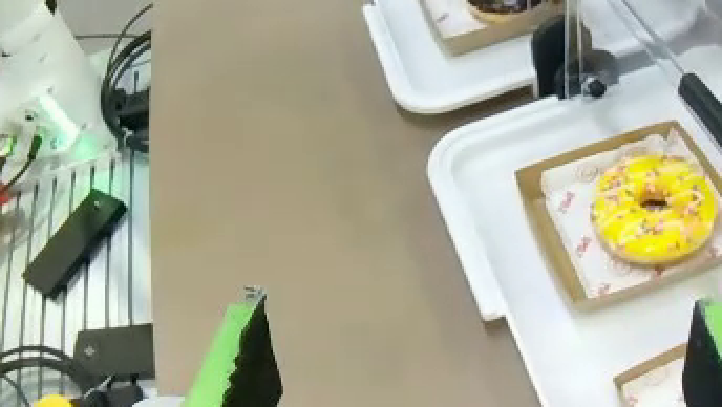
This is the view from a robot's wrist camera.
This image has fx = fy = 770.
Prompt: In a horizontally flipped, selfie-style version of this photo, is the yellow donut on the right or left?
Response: Left.

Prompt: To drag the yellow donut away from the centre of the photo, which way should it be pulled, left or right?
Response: Right.

